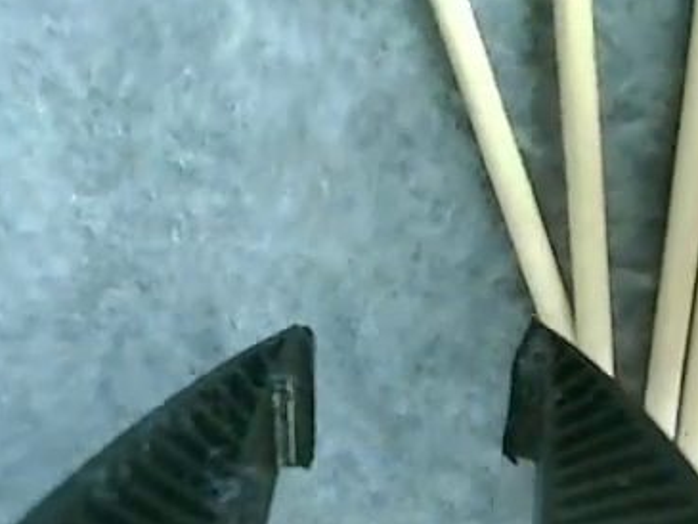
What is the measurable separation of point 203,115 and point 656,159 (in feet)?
0.250

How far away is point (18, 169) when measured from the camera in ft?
0.465

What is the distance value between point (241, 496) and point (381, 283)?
59 millimetres

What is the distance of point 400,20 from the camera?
0.136 m

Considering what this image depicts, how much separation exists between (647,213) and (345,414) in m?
0.064

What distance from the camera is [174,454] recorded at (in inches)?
3.99

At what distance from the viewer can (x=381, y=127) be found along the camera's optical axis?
0.141 m

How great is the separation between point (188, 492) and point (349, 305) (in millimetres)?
61

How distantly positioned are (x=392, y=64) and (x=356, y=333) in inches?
1.87

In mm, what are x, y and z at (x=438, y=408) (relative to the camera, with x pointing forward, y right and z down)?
(158, 16, 26)

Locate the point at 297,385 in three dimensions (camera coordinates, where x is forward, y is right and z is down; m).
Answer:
(0.118, -0.007, 0.017)

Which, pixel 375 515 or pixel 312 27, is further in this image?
pixel 375 515

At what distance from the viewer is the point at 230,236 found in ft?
0.481

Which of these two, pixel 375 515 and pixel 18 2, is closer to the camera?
pixel 18 2

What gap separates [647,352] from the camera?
15.6 cm

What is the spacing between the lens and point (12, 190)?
0.469 feet

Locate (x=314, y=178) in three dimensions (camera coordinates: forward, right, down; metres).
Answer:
(0.144, -0.006, -0.014)

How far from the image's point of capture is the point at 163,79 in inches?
5.42

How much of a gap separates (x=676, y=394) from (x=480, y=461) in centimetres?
3.7

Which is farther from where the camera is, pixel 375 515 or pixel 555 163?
pixel 375 515

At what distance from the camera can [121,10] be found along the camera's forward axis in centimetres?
13.4
